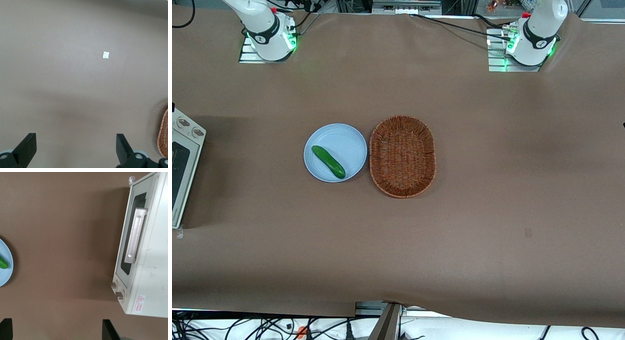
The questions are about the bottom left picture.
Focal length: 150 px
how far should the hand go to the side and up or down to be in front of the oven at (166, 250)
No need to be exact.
Right 24 cm and up 7 cm
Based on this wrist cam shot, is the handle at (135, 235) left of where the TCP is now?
No
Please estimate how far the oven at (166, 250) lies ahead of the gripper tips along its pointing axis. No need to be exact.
~22 cm
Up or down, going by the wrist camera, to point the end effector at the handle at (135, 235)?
Up
